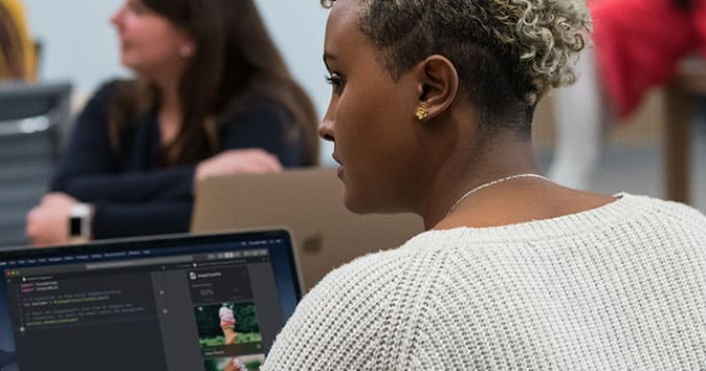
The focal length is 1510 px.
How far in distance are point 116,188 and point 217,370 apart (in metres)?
1.10

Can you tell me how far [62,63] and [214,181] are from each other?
4440mm

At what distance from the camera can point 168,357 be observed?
1645mm

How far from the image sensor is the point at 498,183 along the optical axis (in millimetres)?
1230

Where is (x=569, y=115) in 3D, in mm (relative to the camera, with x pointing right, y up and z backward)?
(826, 266, -5746)

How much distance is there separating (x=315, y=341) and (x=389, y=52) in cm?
26

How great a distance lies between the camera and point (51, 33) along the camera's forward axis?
6188mm

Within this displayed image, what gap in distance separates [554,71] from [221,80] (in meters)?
1.65

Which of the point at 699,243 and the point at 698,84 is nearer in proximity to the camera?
the point at 699,243

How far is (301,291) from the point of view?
5.53 feet

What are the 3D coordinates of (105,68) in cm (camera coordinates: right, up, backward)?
(-103, 49, -628)

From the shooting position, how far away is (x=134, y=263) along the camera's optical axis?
166 cm

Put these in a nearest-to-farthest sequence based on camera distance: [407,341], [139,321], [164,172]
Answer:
[407,341] → [139,321] → [164,172]

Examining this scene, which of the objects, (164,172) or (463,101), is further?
(164,172)

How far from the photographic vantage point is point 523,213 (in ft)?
3.91

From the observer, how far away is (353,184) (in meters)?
1.26

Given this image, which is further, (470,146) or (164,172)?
(164,172)

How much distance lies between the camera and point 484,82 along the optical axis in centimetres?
121

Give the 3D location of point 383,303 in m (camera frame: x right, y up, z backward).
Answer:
(0.02, -0.08, -1.07)

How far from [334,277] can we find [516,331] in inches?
5.5

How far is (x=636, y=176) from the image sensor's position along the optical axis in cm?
774

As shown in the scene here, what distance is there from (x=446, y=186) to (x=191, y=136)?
1604 millimetres

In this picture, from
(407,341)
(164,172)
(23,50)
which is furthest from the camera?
(23,50)
